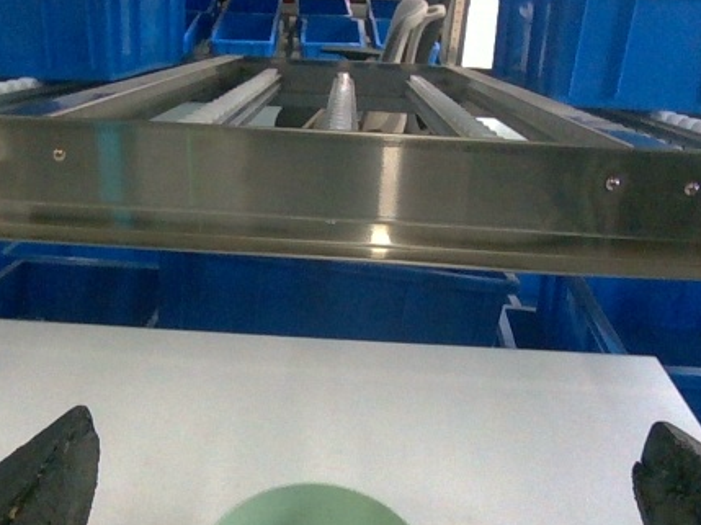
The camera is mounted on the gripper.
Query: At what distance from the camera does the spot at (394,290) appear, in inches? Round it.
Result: about 33 in
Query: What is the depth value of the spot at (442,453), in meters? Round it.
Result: about 0.45 m
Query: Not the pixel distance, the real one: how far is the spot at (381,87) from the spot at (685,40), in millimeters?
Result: about 524 mm
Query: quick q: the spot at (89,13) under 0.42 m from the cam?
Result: nope
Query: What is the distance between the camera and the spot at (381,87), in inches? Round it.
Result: about 50 in
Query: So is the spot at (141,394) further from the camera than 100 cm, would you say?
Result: nope
